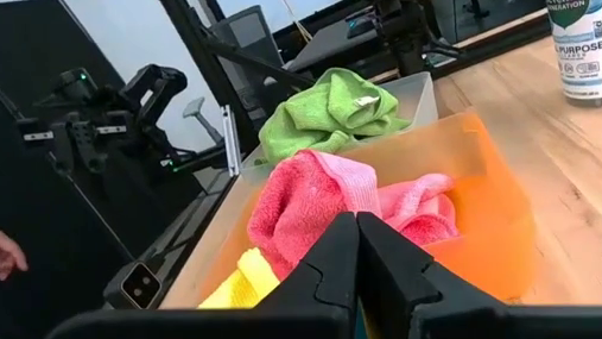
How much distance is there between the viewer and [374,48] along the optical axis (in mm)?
1060

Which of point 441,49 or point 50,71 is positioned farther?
point 50,71

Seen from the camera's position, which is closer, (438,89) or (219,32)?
(438,89)

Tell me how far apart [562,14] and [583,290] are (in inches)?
11.30

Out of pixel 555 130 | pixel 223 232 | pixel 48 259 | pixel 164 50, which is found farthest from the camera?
pixel 164 50

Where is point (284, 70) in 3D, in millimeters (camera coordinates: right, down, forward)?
(-32, -194, 762)

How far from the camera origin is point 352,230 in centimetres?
9.1

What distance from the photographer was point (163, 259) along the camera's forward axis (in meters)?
0.528

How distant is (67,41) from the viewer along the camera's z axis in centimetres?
260.2

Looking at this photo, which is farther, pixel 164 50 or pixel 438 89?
pixel 164 50

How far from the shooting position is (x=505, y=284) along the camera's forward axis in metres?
0.254

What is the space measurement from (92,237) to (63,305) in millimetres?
409

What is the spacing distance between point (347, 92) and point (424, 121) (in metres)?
0.100

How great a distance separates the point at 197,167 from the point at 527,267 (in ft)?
2.543

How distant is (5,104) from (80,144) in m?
1.770

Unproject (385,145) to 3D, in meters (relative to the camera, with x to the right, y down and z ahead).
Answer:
(0.091, -0.026, 0.412)

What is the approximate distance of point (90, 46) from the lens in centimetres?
279.3

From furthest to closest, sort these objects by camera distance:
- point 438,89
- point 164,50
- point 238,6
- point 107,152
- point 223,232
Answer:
point 238,6 → point 164,50 → point 107,152 → point 438,89 → point 223,232

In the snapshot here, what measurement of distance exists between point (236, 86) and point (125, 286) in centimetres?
48.8

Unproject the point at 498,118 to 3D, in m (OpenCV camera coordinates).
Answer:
(0.252, -0.065, 0.477)

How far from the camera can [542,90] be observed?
1.596ft

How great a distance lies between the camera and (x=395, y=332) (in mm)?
69

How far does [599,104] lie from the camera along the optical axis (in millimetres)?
399
